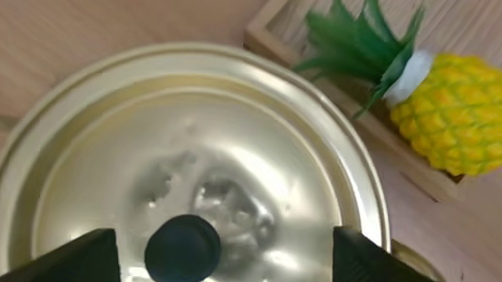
Q1. What depth would a depth sensor at the camera report for the lid, in cm?
A1. 16.3 cm

Q2. What's the range from the camera to the dark round knob, in cm?
A2. 13.1 cm

Q3. Is the dark round knob more than 7 cm wide, edge to edge? (yes/no)
A3. no

